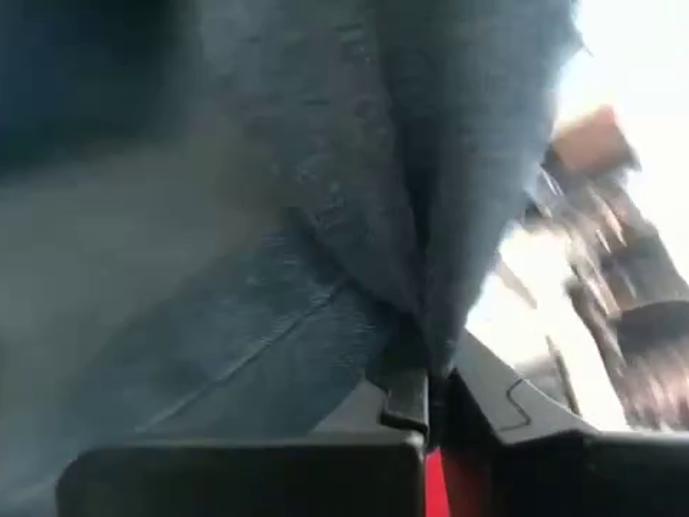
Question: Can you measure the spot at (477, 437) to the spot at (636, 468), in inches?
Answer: 1.2

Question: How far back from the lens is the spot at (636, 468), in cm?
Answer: 3.3

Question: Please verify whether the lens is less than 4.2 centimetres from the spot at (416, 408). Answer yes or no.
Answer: No.

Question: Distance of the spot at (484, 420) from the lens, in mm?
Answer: 61

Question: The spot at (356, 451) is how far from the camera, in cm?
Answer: 3.5

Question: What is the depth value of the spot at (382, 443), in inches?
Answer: 1.3

